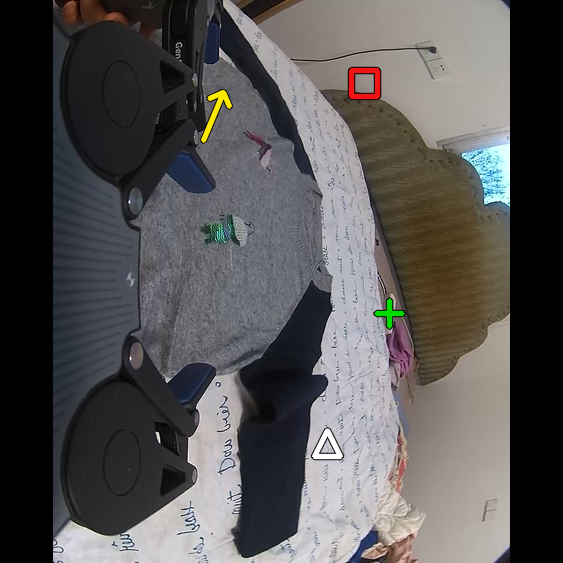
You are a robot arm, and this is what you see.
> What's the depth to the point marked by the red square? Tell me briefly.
0.811 m from the camera.
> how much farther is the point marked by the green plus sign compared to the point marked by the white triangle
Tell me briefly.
About 0.580 m further away.
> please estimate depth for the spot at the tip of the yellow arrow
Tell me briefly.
Somewhere near 0.277 m.
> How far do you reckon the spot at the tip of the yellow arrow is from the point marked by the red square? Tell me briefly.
0.882 m
